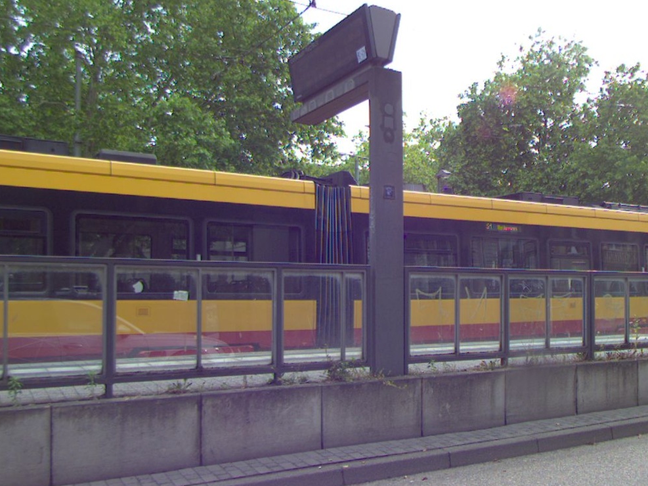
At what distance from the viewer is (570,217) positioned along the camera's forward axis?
15207mm

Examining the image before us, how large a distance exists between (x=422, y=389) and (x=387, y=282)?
0.97 m

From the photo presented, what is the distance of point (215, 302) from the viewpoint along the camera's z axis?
10.9m

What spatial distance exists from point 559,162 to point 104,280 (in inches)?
2040

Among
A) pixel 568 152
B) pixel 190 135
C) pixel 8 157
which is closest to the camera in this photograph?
pixel 8 157

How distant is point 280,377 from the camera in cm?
522

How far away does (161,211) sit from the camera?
10535 mm

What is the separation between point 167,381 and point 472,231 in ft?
32.2

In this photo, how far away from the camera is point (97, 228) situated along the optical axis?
12.6 meters

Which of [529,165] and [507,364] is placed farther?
[529,165]

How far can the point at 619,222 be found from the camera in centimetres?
1603

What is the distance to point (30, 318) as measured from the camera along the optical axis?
9.62m

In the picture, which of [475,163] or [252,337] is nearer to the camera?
[252,337]

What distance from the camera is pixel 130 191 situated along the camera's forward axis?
1044 cm

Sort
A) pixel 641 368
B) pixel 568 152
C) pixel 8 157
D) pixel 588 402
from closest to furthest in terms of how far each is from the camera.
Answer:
1. pixel 588 402
2. pixel 641 368
3. pixel 8 157
4. pixel 568 152

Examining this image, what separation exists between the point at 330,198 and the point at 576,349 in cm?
626

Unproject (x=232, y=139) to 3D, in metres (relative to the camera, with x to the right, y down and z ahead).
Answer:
(-4.17, -4.55, 30.36)

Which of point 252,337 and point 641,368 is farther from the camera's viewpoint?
point 252,337

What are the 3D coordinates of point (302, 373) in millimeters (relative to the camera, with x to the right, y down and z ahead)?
(-186, 1075, 5502)

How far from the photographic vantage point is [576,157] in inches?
1906

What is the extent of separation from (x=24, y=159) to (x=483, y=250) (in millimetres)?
10565

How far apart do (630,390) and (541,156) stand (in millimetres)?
45614

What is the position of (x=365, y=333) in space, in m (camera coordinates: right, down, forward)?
(0.37, 0.76, 5.63)
